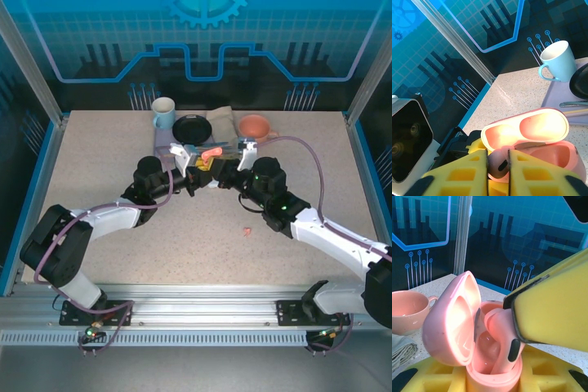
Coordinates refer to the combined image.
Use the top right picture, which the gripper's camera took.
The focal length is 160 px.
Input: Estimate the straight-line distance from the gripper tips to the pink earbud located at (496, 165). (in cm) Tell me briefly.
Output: About 0.9 centimeters straight-line.
